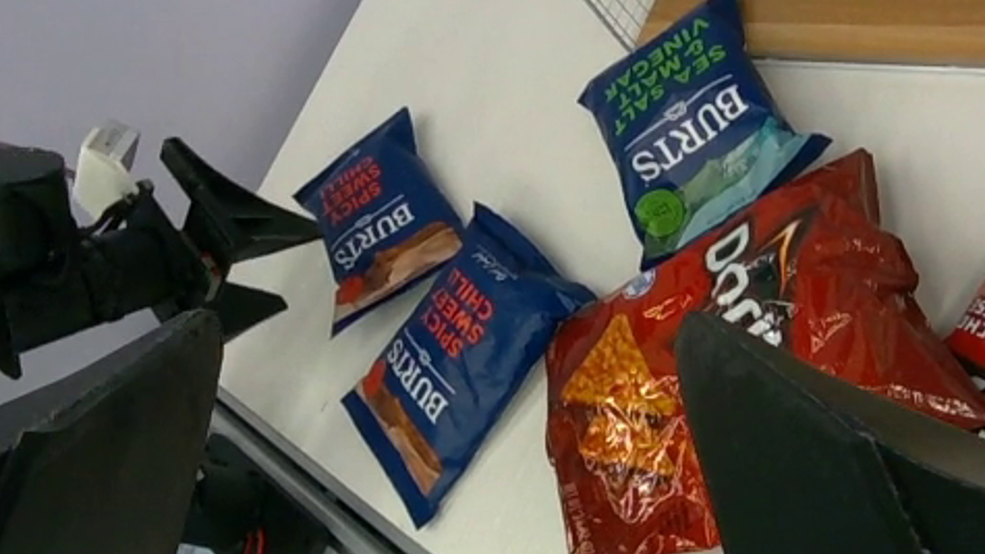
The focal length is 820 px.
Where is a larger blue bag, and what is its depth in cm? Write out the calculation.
Location: (457, 362)
Endpoints: (380, 461), (536, 249)
Apparent span = √((536 − 380)² + (461 − 249)²) = 263 px
Physical span ≈ 18.7 cm
Distance from the camera = focal length × physical span / apparent span = 820 × 18.7 / 263 = 58.3 cm
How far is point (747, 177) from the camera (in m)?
0.461
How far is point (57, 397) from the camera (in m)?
0.100
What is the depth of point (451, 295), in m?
0.564
